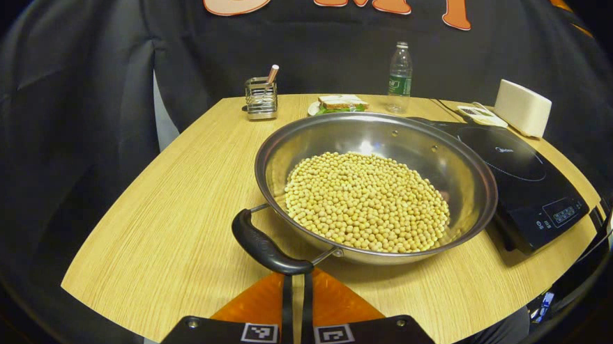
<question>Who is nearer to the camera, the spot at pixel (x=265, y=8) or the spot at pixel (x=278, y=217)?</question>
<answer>the spot at pixel (x=278, y=217)</answer>
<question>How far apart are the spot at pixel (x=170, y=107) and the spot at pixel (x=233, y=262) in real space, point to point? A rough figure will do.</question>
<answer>78 cm</answer>
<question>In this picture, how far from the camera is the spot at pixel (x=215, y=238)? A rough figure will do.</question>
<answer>22 cm</answer>
